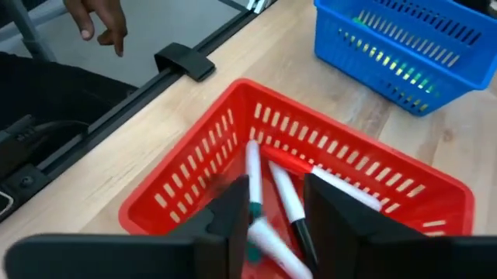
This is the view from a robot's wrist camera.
[request] Which horizontal and vertical shift centers the end effector on the red basket at column 427, row 200, in inches? Round it.
[reply] right by 4, down by 1
[request] Robot, how far are your fingertips from the blue basket at column 402, row 34, in inches? Round it. Just the number.
[reply] 11
